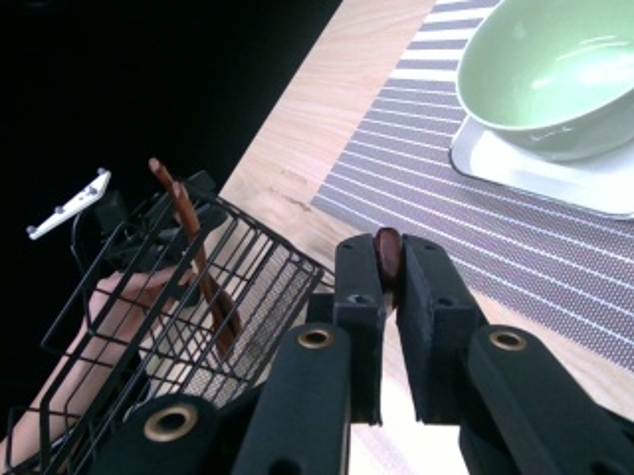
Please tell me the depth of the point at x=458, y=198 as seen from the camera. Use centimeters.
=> 30.8 cm
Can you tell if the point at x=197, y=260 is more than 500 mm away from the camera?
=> No
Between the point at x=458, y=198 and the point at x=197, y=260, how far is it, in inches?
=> 7.5 in
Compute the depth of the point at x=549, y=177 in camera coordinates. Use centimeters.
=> 26.0 cm
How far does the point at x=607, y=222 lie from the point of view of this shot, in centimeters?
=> 22.8 cm
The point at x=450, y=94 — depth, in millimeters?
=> 362 mm
